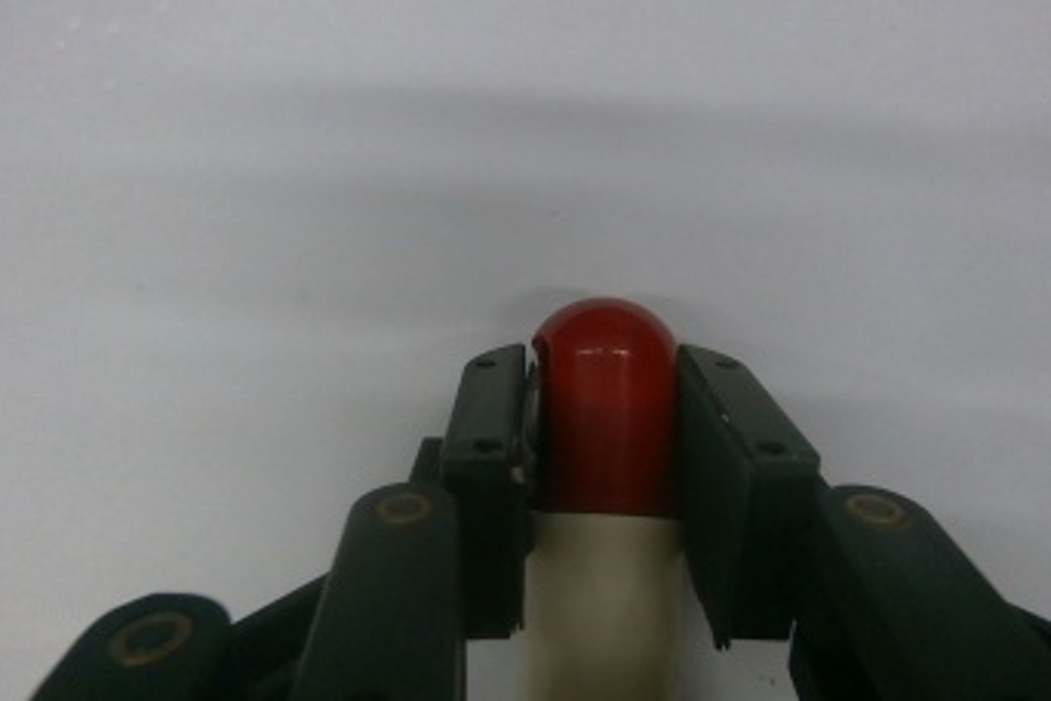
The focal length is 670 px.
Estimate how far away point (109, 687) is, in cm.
5.3
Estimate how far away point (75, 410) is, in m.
0.111
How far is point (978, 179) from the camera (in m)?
0.121
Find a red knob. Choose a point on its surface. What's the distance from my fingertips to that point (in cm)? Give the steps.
Where the fingertips would meet: at (586, 420), depth ≈ 11.2 cm
Red knob: at (603, 345), depth ≈ 8.9 cm
Forward = object depth - fingertip depth = 8.9 - 11.2 = -2.3 cm
Right of the fingertips ≈ 0.1 cm
Down from the fingertips ≈ -1.2 cm
Distance = √(forward² + right² + down²) = √((-2.3)² + 0.1² + (-1.2)²) = 2.6 cm
